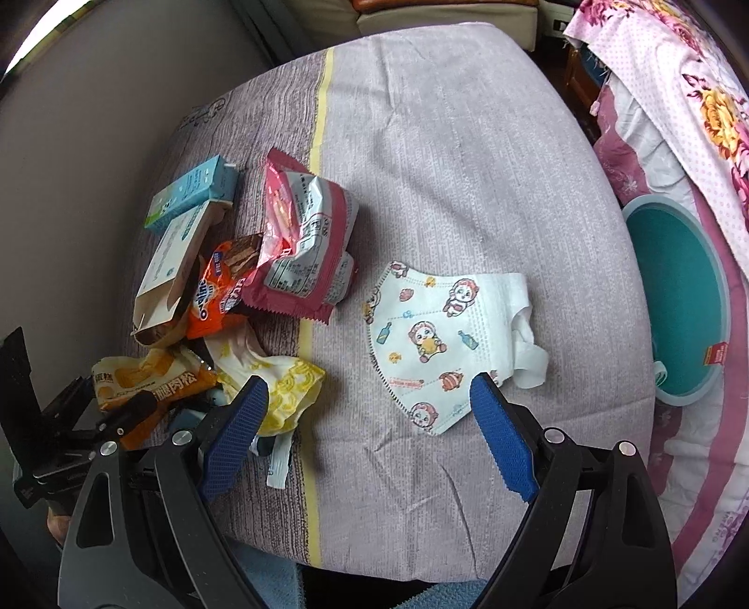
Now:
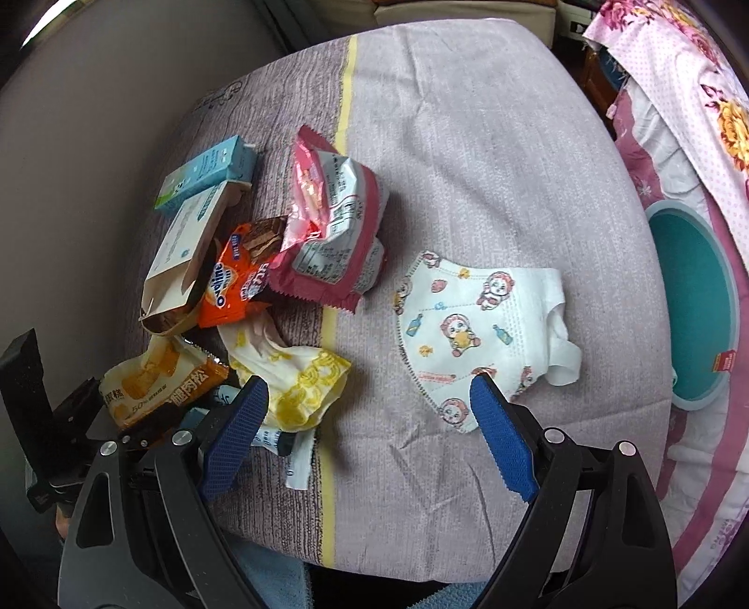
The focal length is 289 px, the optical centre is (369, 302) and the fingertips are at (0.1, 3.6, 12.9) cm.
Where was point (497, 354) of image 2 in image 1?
[464, 359]
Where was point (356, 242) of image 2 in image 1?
[323, 258]
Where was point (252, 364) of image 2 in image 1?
[234, 372]
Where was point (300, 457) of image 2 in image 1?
[279, 459]
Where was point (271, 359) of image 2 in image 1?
[252, 368]
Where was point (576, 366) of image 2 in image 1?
[542, 369]
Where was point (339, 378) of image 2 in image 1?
[313, 385]
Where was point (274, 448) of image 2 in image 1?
[256, 451]
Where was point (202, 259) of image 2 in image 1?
[187, 276]
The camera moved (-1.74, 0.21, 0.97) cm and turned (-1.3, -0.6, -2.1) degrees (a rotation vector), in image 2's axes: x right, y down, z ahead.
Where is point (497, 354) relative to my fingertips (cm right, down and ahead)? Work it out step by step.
Same point in image 1: (464, 359)
Lens distortion: too large to triangulate
Depth by eye ≈ 15.1 cm
Right of the camera ≈ 7.3 cm
Down from the camera ≈ 3.0 cm
Offset = (right, down, depth) − fingertips = (7.3, 3.0, 15.1) − (0.1, 3.6, 12.9) = (7.2, -0.6, 2.2) cm
Is that point where the fingertips would close? no
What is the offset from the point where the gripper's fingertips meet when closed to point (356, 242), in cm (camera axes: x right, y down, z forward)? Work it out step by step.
Same point in image 1: (323, 258)
Lens distortion: small
Without the rotation = (323, 258) rotated by (1.3, 0.6, 2.1) degrees = (328, 250)
Parallax in x = 328 − 356 = -28 px
Pixels from centre = 328 − 369 = -41 px
Depth = (focal length × move right − pixels from centre × move ahead) ÷ parallax = (289 × (-1.74) − (-41) × 0.97) ÷ (-28) = (-502.86 − (-39.77)) ÷ (-28) = -463.09 ÷ (-28) = 16.5 cm
Right of the camera = (x − centre x) × depth ÷ focal length = (356 − 369) × 16.5 ÷ 289 = -0.7 cm
Down from the camera = (y − centre y) × depth ÷ focal length = (242 − 302) × 16.5 ÷ 289 = -3.4 cm
Offset = (right, down, depth) − fingertips = (-0.7, -3.4, 16.5) − (0.1, 3.6, 12.9) = (-0.8, -7.0, 3.6) cm
Is that point where the fingertips would close? no
